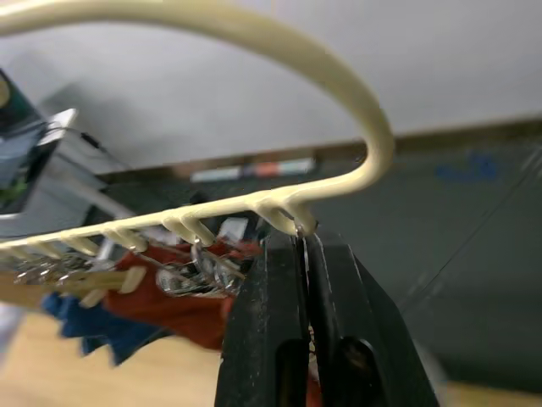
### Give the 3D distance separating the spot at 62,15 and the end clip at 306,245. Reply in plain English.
In the real scene, the spot at 62,15 and the end clip at 306,245 are separated by 87mm, point to point.

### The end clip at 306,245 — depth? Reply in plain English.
Measured from the camera, the end clip at 306,245 is 84mm away.

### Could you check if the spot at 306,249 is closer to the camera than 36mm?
No.

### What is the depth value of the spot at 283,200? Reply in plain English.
In camera coordinates, the spot at 283,200 has a depth of 85mm.

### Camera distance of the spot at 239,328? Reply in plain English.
The range from the camera to the spot at 239,328 is 63mm.

